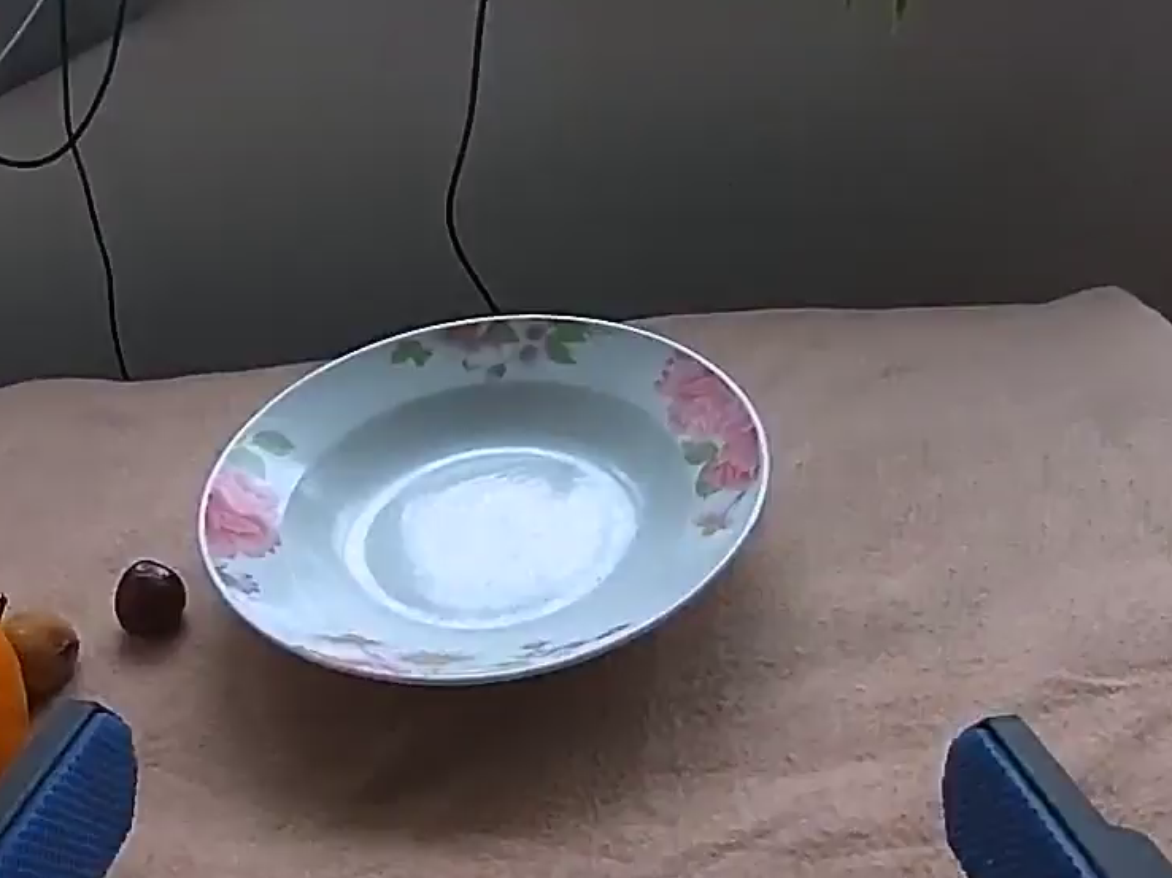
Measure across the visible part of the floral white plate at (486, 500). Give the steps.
Actual size ≈ 17.4 cm
Edge pixels: (204, 557), (766, 445)
Size in the image = √((766 − 204)² + (557 − 445)²) = 573 px
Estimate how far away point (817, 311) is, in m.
0.423
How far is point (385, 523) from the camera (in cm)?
32.8
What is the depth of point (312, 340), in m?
0.579
